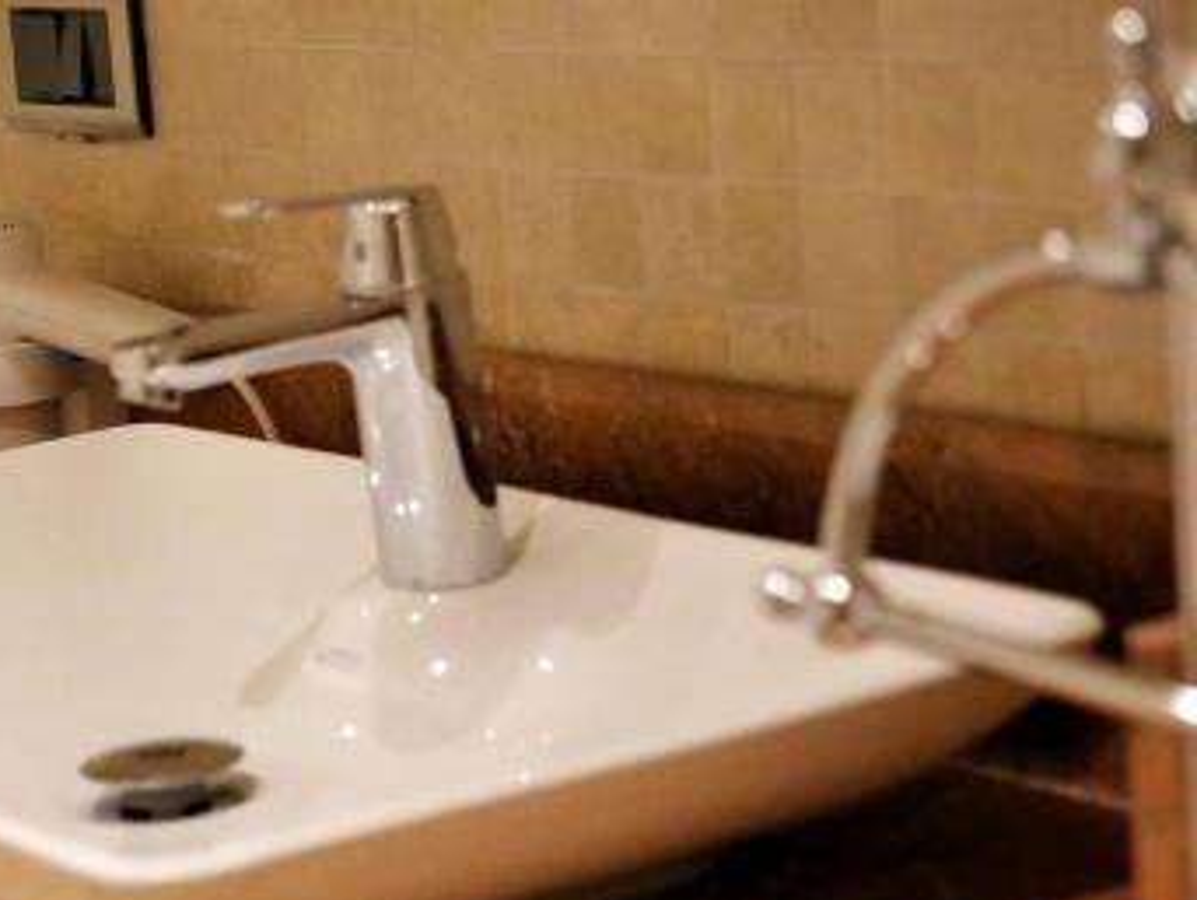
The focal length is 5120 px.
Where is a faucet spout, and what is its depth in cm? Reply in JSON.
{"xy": [386, 372], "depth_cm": 227.0}
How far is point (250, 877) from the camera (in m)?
1.920
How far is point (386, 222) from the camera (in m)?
2.249
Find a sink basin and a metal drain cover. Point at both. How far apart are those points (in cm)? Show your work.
Sink basin: pixel (225, 639), depth: about 233.3 cm
Metal drain cover: pixel (169, 779), depth: about 218.1 cm
Offset in the image plane: about 6.3 cm
Depth offset = 233.3 - 218.1 = 15.2 cm
Distance = sqrt(offset in the image plane^2 + depth offset^2) = sqrt(6.3^2 + 15.2^2) = 16.5 cm
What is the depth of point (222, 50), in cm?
270.0
